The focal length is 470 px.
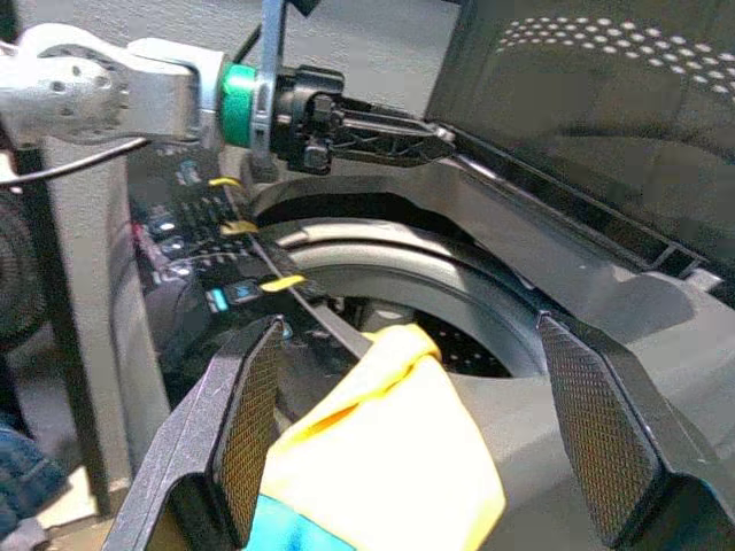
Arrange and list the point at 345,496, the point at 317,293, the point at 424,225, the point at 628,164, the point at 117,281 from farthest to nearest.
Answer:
the point at 424,225 > the point at 628,164 > the point at 117,281 > the point at 317,293 > the point at 345,496

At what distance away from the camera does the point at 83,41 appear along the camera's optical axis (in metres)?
0.230

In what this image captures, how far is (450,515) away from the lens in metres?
0.163

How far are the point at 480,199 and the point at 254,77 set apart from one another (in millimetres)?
334

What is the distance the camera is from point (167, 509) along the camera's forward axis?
0.064m

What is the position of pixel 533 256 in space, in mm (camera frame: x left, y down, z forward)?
(-172, -10, 480)

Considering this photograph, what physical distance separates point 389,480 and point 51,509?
3.086 ft

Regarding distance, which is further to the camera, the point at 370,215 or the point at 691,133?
the point at 370,215

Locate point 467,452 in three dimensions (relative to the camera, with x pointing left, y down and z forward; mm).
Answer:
(-39, 73, 179)

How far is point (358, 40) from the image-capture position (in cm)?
68.8

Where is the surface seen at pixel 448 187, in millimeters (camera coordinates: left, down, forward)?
(-99, -97, 574)

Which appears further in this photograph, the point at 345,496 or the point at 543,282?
the point at 543,282

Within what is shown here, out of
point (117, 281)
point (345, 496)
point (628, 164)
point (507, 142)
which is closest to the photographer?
point (345, 496)

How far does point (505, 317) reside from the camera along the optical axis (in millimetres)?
581

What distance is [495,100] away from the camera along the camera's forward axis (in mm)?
541

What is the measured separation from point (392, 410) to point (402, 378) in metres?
0.020

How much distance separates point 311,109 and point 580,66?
311 millimetres

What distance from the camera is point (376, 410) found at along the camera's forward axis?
19.3 cm

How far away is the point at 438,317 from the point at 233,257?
1.278 feet

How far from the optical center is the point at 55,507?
0.832 meters

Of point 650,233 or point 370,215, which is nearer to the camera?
point 650,233

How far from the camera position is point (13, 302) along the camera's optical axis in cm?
62.4

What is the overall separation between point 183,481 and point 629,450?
0.069 metres
